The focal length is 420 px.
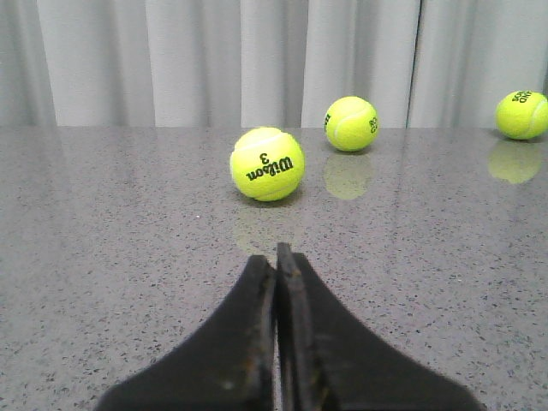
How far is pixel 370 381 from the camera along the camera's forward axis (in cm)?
6.1

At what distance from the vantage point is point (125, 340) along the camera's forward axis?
236 millimetres

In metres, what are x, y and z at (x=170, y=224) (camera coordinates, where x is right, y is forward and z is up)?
(-0.090, 0.366, -0.033)

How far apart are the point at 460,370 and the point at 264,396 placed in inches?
7.40

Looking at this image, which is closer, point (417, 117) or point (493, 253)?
point (493, 253)

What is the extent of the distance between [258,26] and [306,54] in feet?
0.27

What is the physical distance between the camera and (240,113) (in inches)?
26.59

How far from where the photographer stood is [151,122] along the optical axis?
690mm

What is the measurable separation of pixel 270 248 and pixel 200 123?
1.338 feet

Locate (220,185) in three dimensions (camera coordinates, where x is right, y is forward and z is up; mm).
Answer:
(-58, 450, 1)

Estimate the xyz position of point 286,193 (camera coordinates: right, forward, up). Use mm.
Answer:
(11, 395, -7)

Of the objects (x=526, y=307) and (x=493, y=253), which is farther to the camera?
(x=493, y=253)

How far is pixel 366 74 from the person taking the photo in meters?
0.65

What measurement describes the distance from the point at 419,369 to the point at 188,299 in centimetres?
22.2

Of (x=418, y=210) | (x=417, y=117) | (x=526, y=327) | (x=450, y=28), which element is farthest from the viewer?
(x=417, y=117)

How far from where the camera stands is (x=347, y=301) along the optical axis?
0.870 feet

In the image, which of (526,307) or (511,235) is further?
(511,235)

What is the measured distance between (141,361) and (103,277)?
9.2cm

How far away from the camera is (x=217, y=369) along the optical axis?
6.4 cm

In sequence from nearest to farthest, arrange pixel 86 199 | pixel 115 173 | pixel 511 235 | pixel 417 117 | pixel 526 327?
1. pixel 526 327
2. pixel 511 235
3. pixel 86 199
4. pixel 115 173
5. pixel 417 117

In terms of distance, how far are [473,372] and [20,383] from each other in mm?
226

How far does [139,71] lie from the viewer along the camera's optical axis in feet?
2.17

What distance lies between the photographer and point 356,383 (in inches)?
2.39
